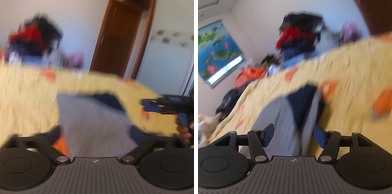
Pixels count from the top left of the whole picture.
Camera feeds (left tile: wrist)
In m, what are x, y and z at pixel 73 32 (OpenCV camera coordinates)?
(-0.478, -1.351, 2.001)

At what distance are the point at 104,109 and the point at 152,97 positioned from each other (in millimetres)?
517

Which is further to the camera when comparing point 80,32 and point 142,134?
point 80,32

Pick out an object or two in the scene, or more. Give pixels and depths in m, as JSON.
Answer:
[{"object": "grey garment", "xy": [96, 123], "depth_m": 0.273}, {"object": "yellow bedsheet", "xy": [15, 104], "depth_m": 0.283}]

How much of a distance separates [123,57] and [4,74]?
8.484 feet

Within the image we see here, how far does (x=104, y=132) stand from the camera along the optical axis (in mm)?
255

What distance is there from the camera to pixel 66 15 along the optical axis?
70.12 inches

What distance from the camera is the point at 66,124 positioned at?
0.254 metres

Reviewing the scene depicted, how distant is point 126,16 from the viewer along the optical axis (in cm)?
207.4

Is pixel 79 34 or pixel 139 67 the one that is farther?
pixel 79 34

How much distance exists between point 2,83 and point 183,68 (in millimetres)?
1384

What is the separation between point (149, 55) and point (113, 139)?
1435mm

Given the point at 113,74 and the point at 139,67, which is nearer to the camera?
the point at 139,67

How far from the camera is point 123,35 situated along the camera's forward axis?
230.2 cm

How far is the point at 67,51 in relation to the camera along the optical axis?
7.082ft

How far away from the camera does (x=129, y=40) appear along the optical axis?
2.398m

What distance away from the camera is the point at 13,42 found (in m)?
1.182

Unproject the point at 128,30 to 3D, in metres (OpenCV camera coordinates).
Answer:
(0.758, -1.592, 2.269)
